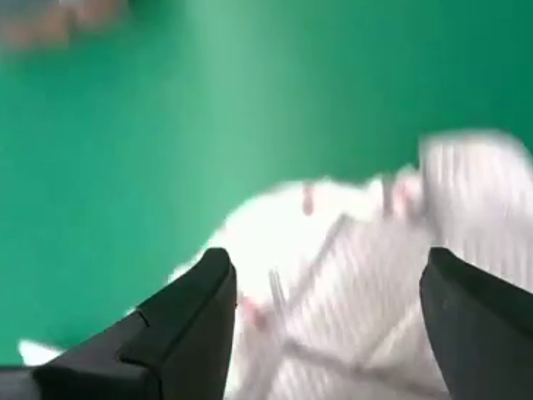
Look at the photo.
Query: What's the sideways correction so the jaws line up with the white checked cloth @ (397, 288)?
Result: right 0.052 meters
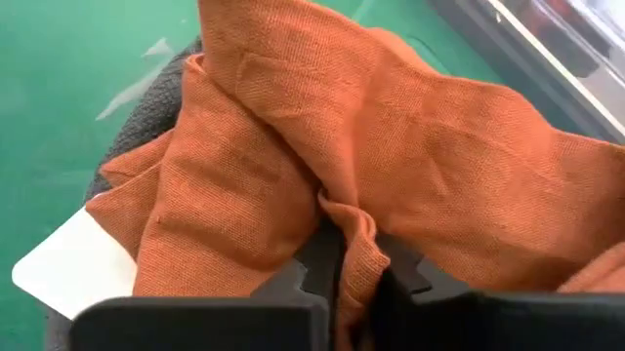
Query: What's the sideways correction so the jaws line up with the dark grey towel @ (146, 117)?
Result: left 0.077 meters
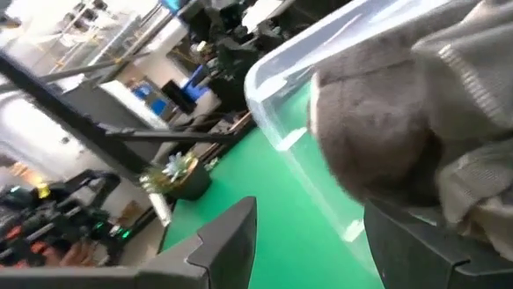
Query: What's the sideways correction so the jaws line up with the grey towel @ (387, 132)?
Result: right 0.031 meters
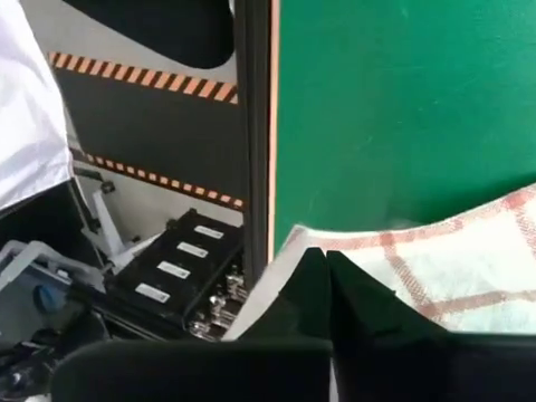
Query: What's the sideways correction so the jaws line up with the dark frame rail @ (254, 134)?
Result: left 0.033 meters
